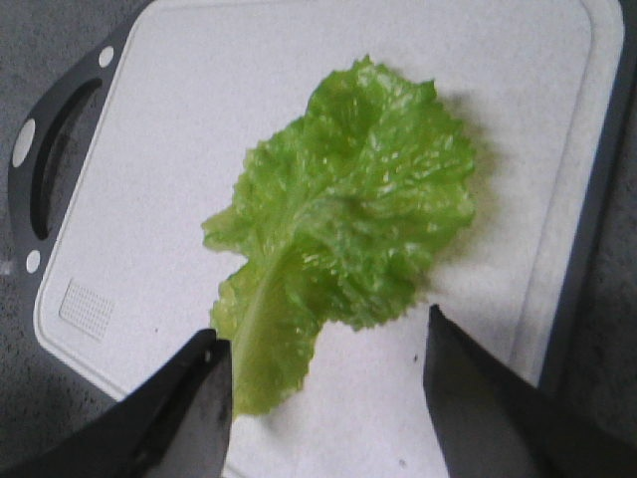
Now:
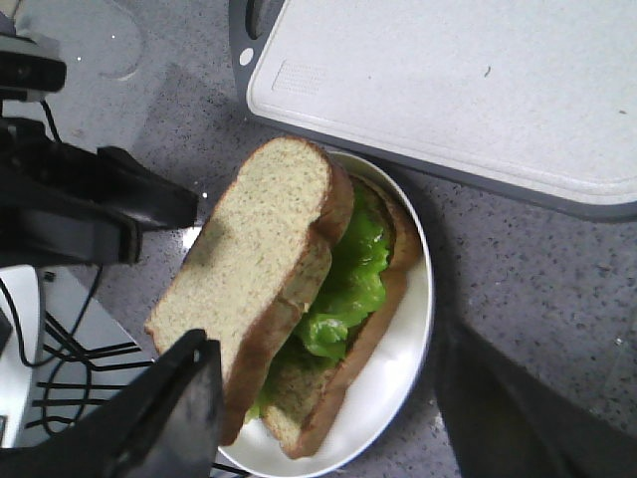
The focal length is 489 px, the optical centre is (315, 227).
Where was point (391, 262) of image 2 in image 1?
out of view
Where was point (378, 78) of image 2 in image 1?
[165, 333]
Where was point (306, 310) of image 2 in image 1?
out of view
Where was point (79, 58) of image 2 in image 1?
out of view
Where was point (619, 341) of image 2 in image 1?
out of view
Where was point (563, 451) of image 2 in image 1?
on the gripper
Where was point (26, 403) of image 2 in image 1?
out of view
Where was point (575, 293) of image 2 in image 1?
out of view
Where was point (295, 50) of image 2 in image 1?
[82, 267]
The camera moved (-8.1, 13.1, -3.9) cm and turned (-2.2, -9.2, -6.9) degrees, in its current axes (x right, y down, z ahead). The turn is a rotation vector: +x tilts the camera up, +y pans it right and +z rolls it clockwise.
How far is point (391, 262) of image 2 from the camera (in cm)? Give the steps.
In image 1: out of view, so can't triangulate
Depth by eye ≈ 23.9 cm
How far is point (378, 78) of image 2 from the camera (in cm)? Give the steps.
In image 1: (165, 333)
Lens distortion: small
Corrected for the turn = (165, 333) rotated by (2.2, 9.2, 6.9) degrees = (238, 297)
Parallax in y = 297 − 78 = 219 px
Pixels from centre = 297 − 227 = 70 px
Depth = (focal length × move down − pixels from centre × move ahead) / parallax = (489 × 13.1 − 70 × (-3.9)) / 219 = (6405.9 − (-273)) / 219 = 6678.9 / 219 = 30.5 cm
